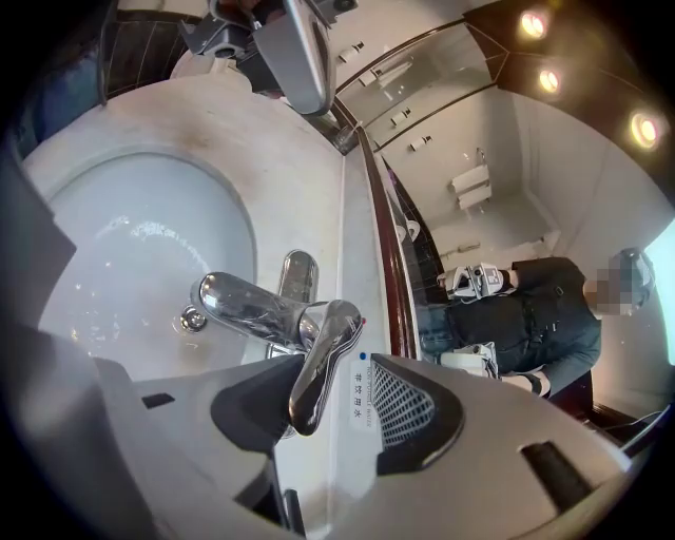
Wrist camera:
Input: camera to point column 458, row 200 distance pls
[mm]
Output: 1301mm
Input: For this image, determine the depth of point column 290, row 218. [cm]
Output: 28.2cm
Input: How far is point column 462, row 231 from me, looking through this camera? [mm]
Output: 1439mm
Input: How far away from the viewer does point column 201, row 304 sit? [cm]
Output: 7.5cm
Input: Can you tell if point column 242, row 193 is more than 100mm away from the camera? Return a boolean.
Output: true
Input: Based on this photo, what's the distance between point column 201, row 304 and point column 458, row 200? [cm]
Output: 192.3cm
